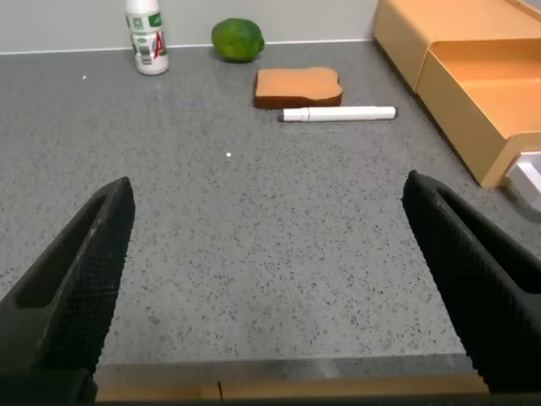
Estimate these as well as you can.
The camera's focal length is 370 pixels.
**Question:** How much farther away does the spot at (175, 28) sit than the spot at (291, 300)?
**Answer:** 31.9 cm

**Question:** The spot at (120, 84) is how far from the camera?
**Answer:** 53.9 cm

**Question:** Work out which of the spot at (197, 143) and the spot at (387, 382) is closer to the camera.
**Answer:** the spot at (387, 382)

